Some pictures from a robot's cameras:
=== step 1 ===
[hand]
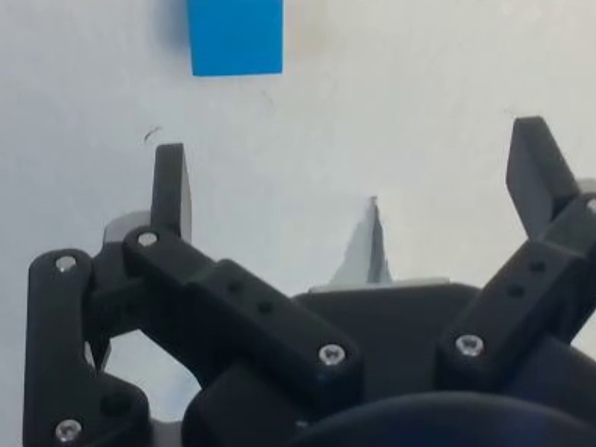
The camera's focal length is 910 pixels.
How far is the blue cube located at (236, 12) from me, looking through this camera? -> 0.488 meters.
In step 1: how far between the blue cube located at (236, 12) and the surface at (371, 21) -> 0.099 meters.
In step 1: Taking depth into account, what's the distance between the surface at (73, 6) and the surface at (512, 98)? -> 0.272 meters.
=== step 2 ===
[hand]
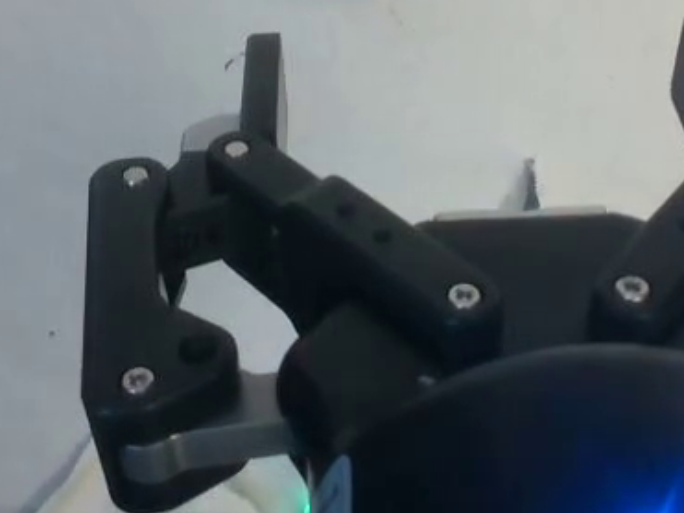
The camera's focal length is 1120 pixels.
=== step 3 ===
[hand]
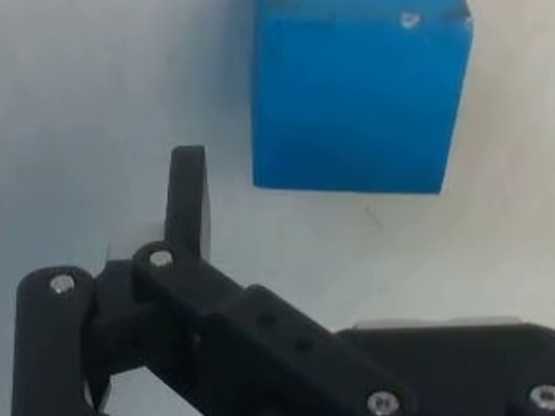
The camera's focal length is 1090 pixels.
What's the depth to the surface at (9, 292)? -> 0.373 meters.
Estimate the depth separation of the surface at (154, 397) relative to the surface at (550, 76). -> 0.073 meters.
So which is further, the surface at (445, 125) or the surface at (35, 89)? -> The surface at (35, 89).
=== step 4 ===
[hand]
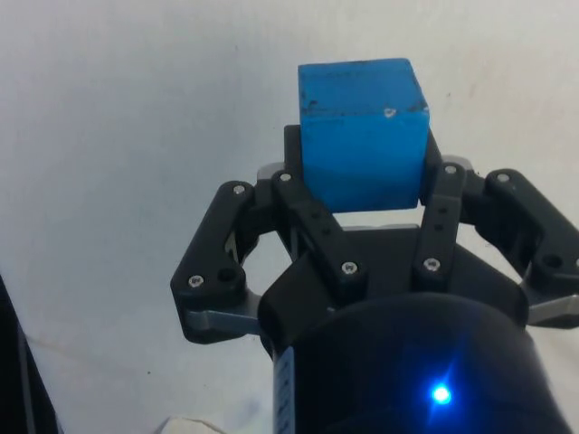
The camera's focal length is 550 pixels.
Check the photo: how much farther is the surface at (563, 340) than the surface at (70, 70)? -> 0.191 meters.
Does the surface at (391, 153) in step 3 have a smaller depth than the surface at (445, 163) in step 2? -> Yes.
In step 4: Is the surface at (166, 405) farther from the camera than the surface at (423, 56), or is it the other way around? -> The surface at (166, 405).
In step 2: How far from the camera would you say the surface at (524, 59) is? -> 0.524 meters.
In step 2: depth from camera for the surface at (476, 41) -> 0.517 meters.
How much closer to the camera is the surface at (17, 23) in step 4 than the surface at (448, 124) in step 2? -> 0.168 meters.
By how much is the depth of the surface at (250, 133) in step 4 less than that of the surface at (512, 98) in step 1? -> 0.154 meters.
